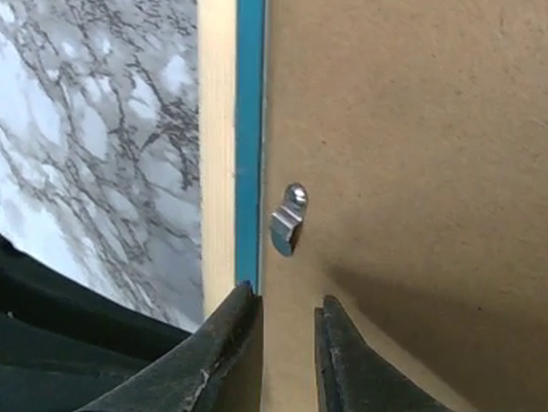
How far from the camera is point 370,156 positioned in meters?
0.14

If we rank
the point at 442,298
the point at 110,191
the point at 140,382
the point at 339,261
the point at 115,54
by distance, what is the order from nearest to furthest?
the point at 140,382 < the point at 442,298 < the point at 339,261 < the point at 115,54 < the point at 110,191

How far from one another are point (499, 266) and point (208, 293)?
0.10 meters

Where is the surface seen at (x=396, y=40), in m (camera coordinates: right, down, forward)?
(0.025, -0.034, 0.127)

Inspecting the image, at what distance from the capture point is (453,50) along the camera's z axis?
11.7cm

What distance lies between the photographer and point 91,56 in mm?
243

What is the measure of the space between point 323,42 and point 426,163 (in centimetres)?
3.7

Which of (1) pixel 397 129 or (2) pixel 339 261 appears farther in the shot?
(2) pixel 339 261

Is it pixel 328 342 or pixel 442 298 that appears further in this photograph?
pixel 442 298

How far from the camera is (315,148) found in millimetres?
153

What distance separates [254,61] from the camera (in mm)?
158

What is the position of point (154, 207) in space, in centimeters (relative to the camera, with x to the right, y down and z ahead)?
(-4.4, 0.1, 23.7)

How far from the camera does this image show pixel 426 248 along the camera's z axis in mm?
135

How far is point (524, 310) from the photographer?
120mm

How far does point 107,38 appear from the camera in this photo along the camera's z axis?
0.23 meters

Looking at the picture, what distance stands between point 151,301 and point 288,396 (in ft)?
0.30

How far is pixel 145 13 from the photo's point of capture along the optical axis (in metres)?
0.21

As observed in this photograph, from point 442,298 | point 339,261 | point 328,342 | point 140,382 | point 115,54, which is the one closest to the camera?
point 140,382

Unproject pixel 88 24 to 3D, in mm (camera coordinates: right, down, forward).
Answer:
(-69, -68, 239)

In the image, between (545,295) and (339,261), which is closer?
(545,295)

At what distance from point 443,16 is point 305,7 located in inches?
1.47

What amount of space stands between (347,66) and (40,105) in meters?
0.20

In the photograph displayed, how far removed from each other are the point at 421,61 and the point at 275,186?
2.26 inches
